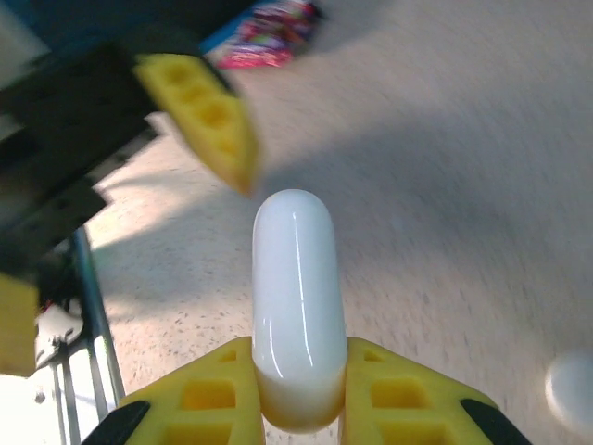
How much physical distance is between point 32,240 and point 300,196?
14.5 centimetres

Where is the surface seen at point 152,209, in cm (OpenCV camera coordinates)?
(-17.5, -2.1, 43.7)

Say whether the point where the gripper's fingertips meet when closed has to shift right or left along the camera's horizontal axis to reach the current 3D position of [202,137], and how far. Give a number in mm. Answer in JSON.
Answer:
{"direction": "left", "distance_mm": 37}

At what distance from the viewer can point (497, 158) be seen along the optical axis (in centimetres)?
31.6

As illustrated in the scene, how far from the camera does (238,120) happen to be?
137 millimetres

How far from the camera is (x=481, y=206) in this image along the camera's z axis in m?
0.298

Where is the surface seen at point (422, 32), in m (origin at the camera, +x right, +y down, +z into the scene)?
(0.151, -0.236, 0.438)

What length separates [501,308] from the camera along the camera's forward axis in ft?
0.833

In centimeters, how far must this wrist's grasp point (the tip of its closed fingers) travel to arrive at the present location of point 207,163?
9.0

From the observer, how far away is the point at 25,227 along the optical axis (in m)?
0.164

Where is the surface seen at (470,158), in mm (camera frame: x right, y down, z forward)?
(155, -60, 324)

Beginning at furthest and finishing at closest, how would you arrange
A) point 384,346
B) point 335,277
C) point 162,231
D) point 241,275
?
point 162,231, point 241,275, point 384,346, point 335,277

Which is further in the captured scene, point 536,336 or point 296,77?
point 296,77

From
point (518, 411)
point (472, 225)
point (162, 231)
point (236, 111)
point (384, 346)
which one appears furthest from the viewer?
point (162, 231)

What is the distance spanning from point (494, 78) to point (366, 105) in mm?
130

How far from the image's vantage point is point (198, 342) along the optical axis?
32.1 centimetres

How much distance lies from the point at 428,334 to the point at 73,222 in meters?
0.236

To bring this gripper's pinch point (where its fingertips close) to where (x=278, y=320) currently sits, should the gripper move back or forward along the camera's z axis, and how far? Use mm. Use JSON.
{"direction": "back", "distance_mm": 17}

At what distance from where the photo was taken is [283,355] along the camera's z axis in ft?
0.236

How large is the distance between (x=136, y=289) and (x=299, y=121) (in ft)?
0.854

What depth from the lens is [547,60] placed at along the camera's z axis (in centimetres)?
35.3

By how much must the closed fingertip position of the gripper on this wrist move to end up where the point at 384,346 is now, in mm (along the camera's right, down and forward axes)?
(63, 54, 174)

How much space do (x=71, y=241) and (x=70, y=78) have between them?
36.2 centimetres

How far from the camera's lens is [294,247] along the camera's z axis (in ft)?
0.273

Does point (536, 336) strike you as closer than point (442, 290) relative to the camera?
Yes

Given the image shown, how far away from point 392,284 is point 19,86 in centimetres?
25.8

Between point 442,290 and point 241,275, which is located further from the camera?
point 241,275
